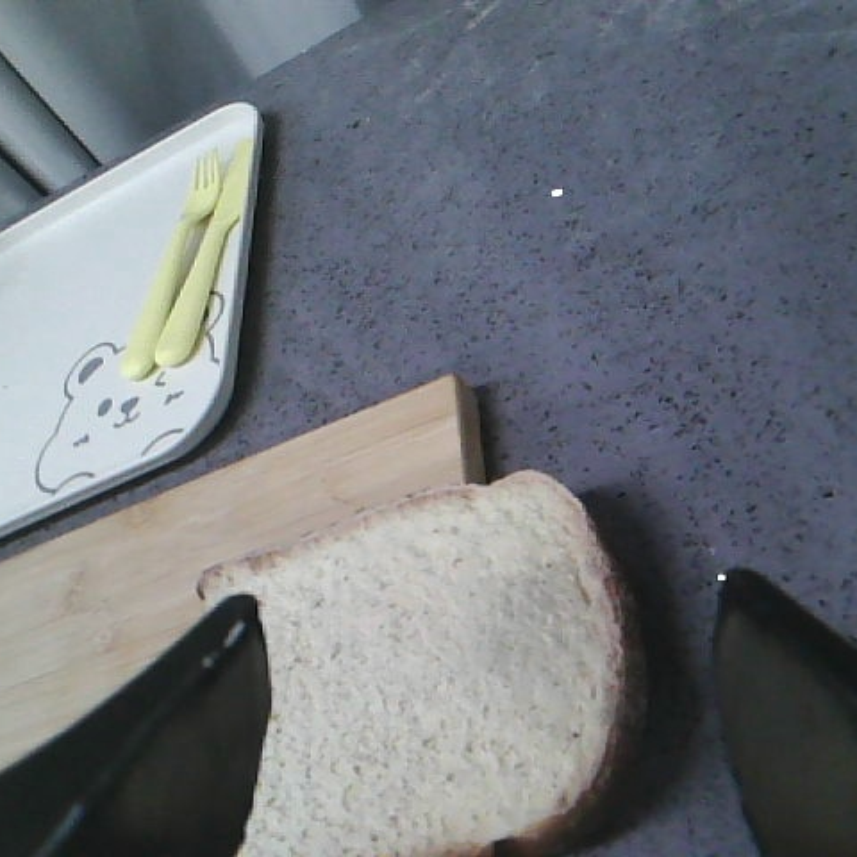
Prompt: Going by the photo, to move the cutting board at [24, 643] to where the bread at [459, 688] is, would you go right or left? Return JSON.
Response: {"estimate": "right"}

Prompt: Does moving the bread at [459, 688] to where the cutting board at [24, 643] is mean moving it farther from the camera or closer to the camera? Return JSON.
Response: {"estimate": "farther"}

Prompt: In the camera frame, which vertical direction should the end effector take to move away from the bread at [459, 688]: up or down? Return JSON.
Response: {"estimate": "up"}

